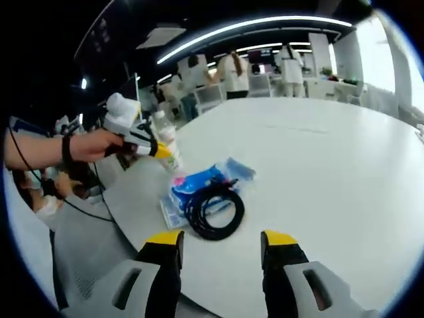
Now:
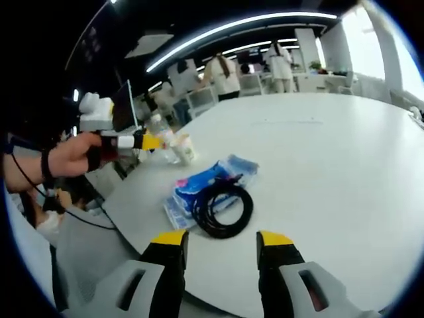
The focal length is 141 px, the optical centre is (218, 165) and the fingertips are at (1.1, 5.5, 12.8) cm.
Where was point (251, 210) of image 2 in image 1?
[242, 215]
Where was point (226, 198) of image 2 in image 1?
[219, 201]
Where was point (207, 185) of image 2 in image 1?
[202, 186]
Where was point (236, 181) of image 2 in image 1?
[231, 185]
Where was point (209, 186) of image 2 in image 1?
[205, 187]
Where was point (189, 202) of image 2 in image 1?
[183, 201]
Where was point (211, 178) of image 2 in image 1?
[207, 179]
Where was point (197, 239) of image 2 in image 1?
[189, 239]
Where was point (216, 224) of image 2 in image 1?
[207, 226]
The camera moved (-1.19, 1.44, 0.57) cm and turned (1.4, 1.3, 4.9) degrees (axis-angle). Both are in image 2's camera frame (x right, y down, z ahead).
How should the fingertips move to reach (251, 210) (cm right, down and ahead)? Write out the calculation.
Match in image 1: (242, 215)
Lens distortion: small
Without the rotation = (242, 215) rotated by (-1.4, -1.3, -4.9) degrees = (243, 217)
Disparity in x = 243 − 251 = -8 px, too small to triangulate
Depth ≈ 22.0 cm
Right of the camera ≈ 5.4 cm
Down from the camera ≈ 7.5 cm
From the fingertips = (right, down, depth) − fingertips = (5.4, 7.5, 22.0) − (1.1, 5.5, 12.8) = (4.3, 2.0, 9.2) cm
Would the fingertips close on that exact spot? no
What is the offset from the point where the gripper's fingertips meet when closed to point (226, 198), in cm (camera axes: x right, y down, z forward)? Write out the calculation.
Match in image 1: (219, 201)
Lens distortion: small
Without the rotation = (219, 201) rotated by (-1.4, -1.3, -4.9) degrees = (219, 205)
Disparity in x = 219 − 226 = -7 px, too small to triangulate
Depth ≈ 26.2 cm
Right of the camera ≈ 1.5 cm
Down from the camera ≈ 6.3 cm
From the fingertips = (right, down, depth) − fingertips = (1.5, 6.3, 26.2) − (1.1, 5.5, 12.8) = (0.4, 0.8, 13.4) cm
Would the fingertips close on that exact spot? no
